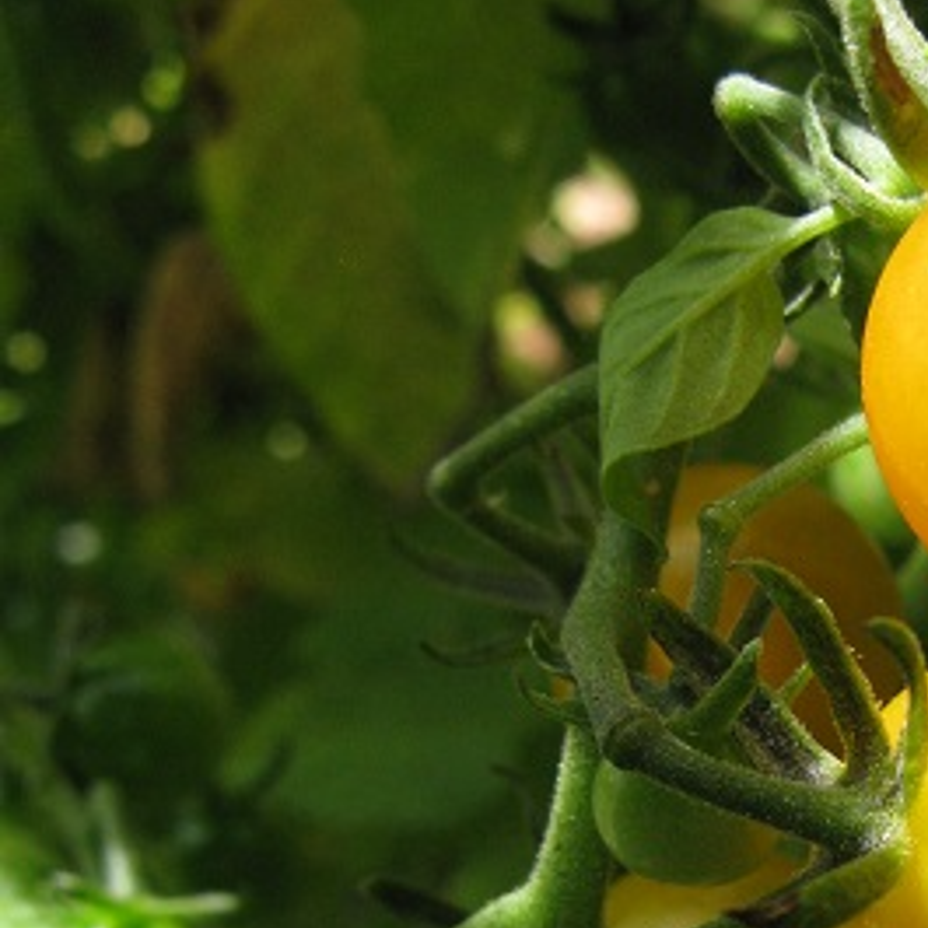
[request] Planning a pinch grasp on the sunlit leaf at (691,334): how wide is it? Report lengths in cm.
[reply] 0.8cm
